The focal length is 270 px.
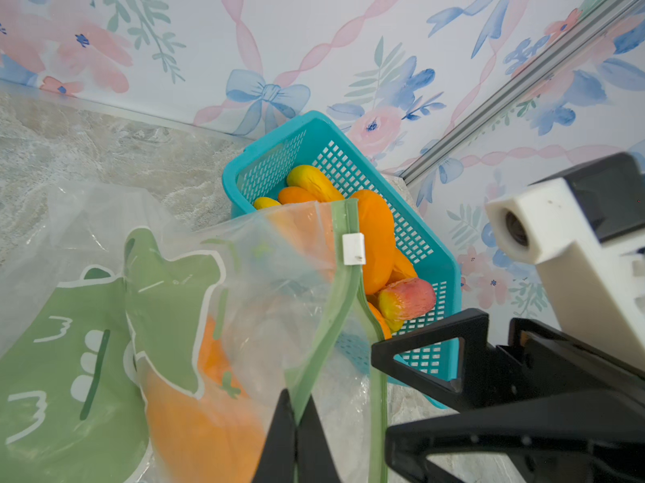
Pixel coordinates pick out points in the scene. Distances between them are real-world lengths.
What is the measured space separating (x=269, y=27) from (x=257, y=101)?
10.3 centimetres

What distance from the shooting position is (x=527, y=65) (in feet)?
2.03

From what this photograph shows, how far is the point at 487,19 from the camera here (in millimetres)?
484

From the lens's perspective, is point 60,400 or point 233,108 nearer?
point 60,400

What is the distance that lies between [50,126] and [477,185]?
0.81m

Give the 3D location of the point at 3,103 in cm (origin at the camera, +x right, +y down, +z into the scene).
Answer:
(-33.7, -13.7, 25.5)

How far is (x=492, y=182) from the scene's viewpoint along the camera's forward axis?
0.69 metres

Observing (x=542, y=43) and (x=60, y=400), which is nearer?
(x=60, y=400)

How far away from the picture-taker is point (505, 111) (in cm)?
67.1

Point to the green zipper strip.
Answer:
(333, 326)

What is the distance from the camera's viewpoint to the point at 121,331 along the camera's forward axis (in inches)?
8.32

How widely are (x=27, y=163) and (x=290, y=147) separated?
0.29 metres

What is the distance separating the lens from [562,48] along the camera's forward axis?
58.2 centimetres

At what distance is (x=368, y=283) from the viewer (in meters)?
0.36

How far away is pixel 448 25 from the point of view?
46.2 centimetres

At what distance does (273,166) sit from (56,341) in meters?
0.28

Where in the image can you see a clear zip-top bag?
(250, 268)

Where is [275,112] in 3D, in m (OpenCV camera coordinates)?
(-0.085, -0.213, 0.474)

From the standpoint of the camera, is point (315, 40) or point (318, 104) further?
point (318, 104)
